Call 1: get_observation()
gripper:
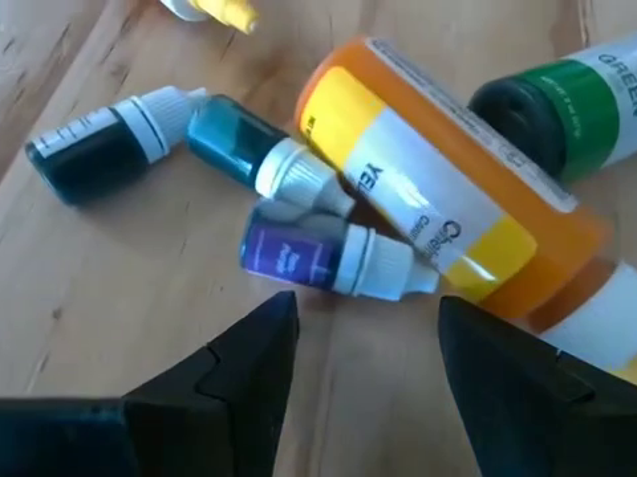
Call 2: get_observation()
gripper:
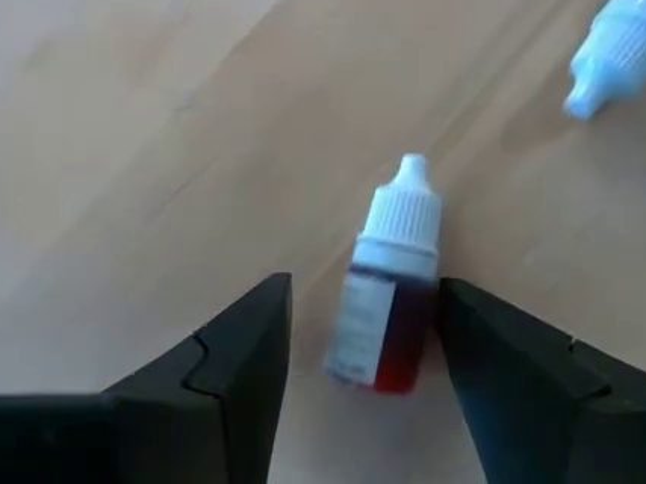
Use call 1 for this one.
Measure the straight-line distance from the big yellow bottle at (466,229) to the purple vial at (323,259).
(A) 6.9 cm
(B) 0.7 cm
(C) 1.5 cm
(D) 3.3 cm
(D) 3.3 cm
